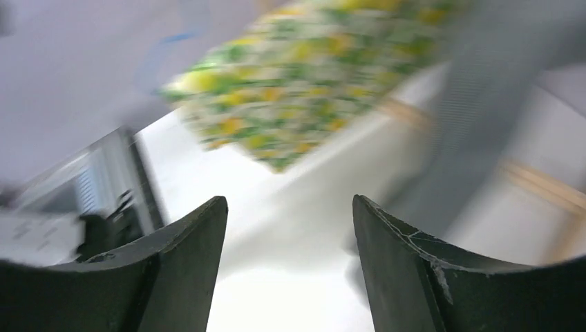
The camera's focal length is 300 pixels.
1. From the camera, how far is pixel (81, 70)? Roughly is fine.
Approximately 0.56 m.
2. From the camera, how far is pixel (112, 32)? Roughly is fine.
Approximately 0.53 m.
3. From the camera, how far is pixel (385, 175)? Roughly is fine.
Approximately 0.51 m.
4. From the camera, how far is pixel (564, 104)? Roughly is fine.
Approximately 0.49 m.
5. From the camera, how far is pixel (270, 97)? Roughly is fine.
Approximately 0.29 m.
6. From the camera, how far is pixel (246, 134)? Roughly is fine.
Approximately 0.32 m.
